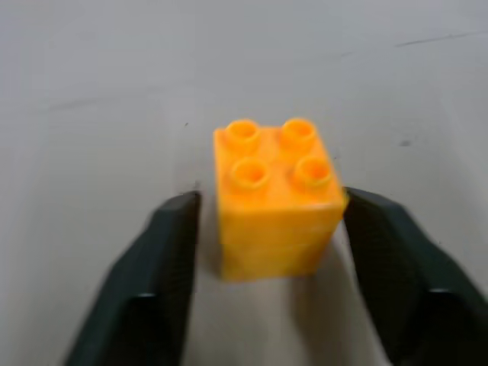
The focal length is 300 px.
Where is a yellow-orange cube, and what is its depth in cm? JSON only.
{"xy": [282, 200], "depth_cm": 7.5}
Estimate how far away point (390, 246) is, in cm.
7.0
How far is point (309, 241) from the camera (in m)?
0.086
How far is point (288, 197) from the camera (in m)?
0.076
